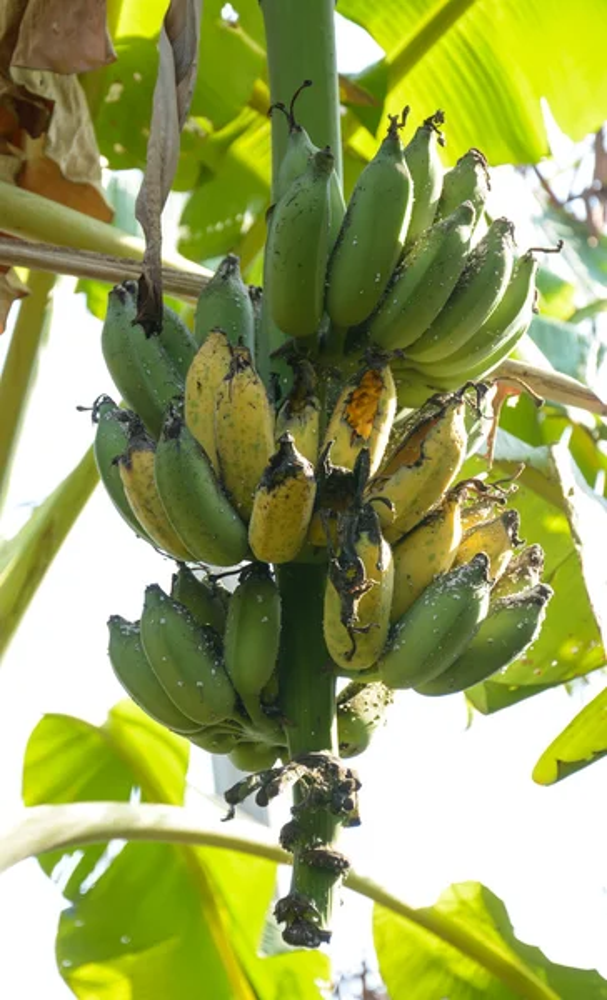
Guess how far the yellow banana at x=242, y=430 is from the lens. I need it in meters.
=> 0.960
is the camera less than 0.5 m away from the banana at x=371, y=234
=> No
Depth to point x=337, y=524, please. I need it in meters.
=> 0.940
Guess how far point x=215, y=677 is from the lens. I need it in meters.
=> 0.951
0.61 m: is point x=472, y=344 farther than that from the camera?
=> Yes
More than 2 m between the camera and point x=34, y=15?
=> No
